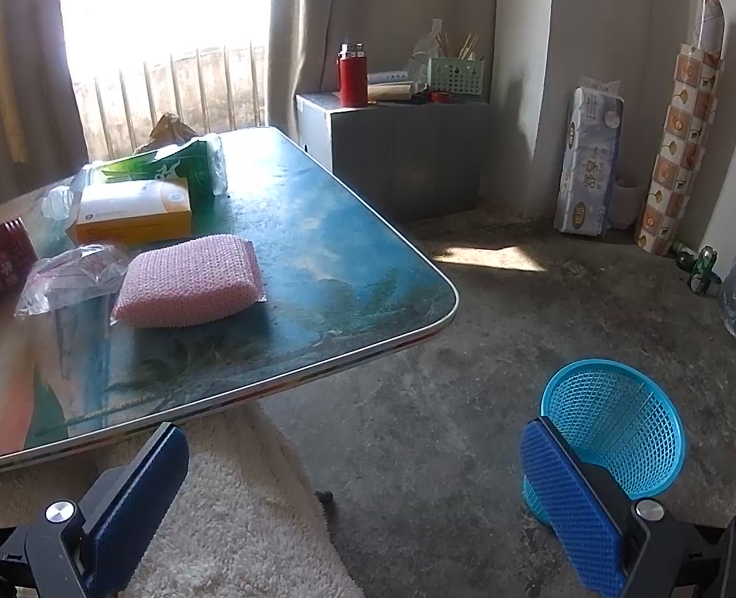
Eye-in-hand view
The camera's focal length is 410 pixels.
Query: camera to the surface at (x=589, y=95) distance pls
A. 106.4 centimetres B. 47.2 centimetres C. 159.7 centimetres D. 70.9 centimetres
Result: A. 106.4 centimetres
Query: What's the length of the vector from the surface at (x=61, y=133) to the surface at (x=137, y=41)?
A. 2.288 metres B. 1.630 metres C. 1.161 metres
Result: C. 1.161 metres
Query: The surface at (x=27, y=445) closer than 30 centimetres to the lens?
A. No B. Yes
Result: B. Yes
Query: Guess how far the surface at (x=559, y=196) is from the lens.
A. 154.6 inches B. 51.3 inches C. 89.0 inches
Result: B. 51.3 inches
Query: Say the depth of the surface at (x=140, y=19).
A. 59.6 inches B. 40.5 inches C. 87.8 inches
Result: A. 59.6 inches
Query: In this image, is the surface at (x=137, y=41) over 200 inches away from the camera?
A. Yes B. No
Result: B. No
